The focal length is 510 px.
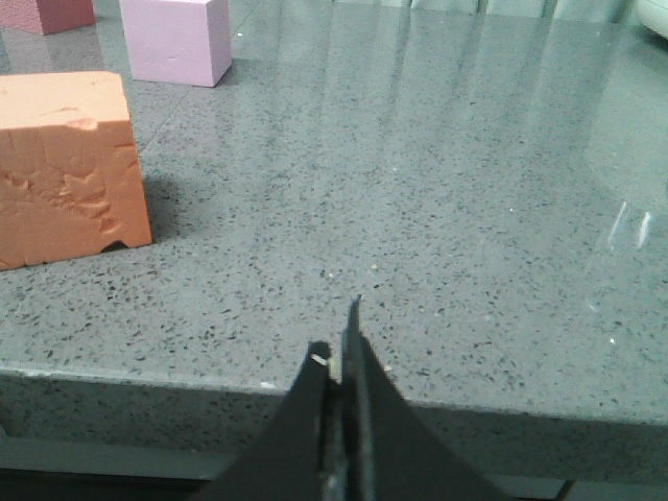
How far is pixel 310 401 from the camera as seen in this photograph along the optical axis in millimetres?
86

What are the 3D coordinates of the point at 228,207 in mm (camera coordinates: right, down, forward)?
(-52, -16, 260)

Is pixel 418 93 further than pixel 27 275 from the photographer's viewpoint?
Yes

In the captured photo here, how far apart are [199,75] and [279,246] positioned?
0.214 m

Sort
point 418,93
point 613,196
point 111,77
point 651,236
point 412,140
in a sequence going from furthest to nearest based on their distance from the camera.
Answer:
point 418,93 > point 412,140 > point 613,196 > point 651,236 > point 111,77

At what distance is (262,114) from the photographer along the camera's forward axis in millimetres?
360

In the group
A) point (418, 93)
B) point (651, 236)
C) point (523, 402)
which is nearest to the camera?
point (523, 402)

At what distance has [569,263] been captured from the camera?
0.787 feet

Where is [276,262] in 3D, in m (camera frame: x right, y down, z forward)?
(-0.024, 0.011, 0.226)

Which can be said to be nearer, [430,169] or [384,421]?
[384,421]

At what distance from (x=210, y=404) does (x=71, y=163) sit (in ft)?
0.343

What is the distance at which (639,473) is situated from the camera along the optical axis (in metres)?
0.181

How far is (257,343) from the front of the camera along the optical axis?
18.7cm

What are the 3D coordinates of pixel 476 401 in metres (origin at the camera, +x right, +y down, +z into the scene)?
(0.049, 0.054, 0.172)

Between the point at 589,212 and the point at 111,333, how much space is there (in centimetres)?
24.2

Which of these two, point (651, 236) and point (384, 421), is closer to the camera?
point (384, 421)

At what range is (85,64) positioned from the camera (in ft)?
1.368

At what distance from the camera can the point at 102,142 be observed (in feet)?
0.647

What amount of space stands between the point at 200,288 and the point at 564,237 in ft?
0.579

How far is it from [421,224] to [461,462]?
0.638 ft

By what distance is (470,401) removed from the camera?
0.172m

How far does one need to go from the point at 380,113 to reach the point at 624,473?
0.270 m

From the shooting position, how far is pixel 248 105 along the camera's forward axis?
37.1 cm
